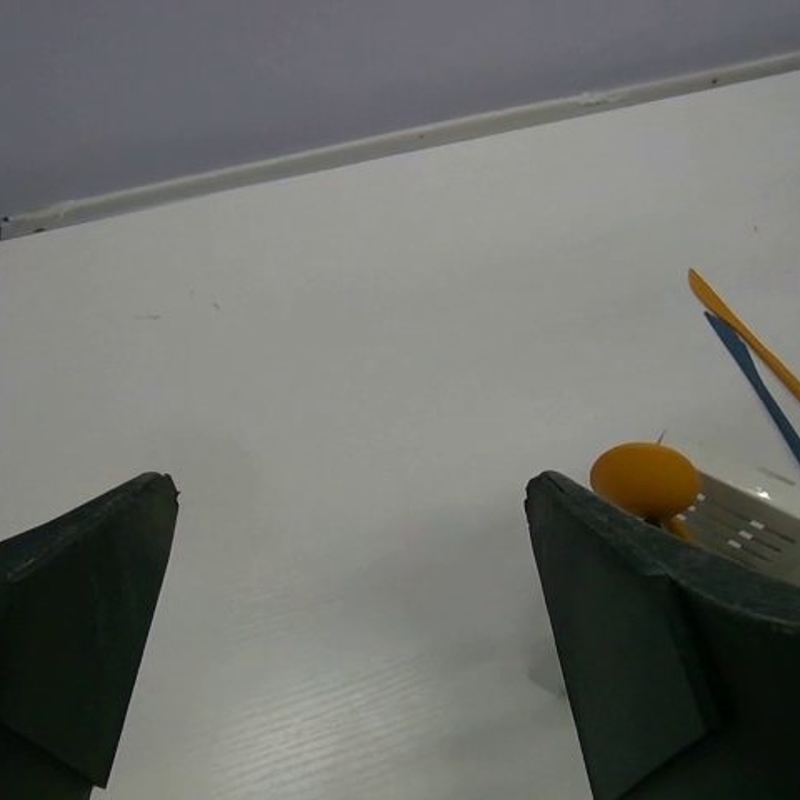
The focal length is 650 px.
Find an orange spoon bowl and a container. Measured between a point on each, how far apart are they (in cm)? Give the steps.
Orange spoon bowl: at (644, 479), depth ≈ 25.5 cm
Container: at (779, 520), depth ≈ 29.1 cm
Offset across the image ≈ 8.0 cm
Depth offset = 29.1 − 25.5 = 3.6 cm
Distance = √(offset across the image² + depth offset²) = √(8.0² + 3.6²) = 8.8 cm
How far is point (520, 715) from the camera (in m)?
0.363
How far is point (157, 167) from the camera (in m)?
0.635
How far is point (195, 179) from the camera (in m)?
0.645
